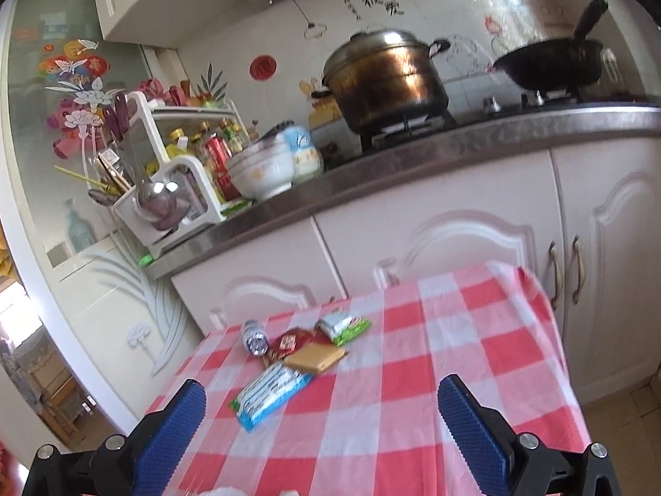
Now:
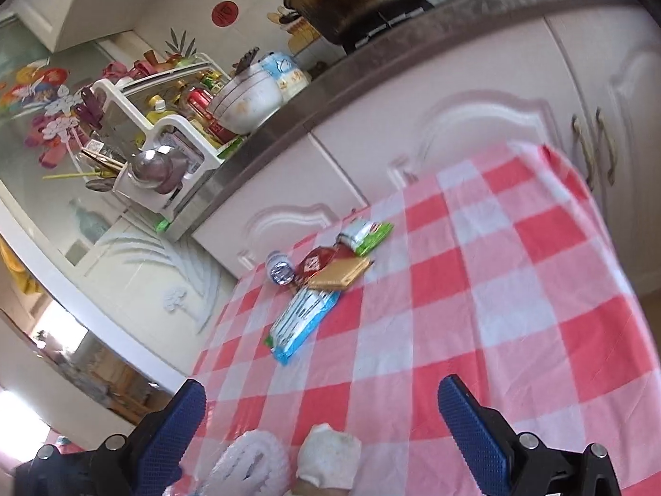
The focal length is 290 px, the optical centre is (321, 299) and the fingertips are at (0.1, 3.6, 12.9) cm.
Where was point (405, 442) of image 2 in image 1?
out of view
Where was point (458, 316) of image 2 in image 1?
[422, 414]
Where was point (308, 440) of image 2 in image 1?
out of view
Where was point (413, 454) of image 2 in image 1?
out of view
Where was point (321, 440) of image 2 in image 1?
out of view
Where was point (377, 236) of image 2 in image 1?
[355, 331]
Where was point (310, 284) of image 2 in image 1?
[286, 361]
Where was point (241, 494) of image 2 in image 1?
out of view
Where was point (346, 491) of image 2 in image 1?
out of view
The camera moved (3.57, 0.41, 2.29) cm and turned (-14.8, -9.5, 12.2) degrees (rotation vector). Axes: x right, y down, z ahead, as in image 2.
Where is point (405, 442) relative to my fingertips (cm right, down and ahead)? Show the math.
Same point in image 1: out of view, so can't triangulate
Depth: about 16.8 cm
Right of the camera: about 5.6 cm
Down from the camera: about 9.5 cm
From the fingertips = (right, down, depth) - fingertips = (5.6, 9.5, 16.8) - (0.1, 3.6, 12.9) = (5.5, 5.9, 3.9) cm
Would closing now pinch that exact spot? no
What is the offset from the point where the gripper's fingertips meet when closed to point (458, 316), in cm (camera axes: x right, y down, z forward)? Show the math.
Same point in image 1: (422, 414)
Lens distortion: too large to triangulate
Depth: about 20.3 cm
Right of the camera: about 10.5 cm
Down from the camera: about 1.3 cm
From the fingertips = (right, down, depth) - fingertips = (10.5, 1.3, 20.3) - (0.1, 3.6, 12.9) = (10.4, -2.3, 7.4) cm
Would closing now pinch that exact spot? no
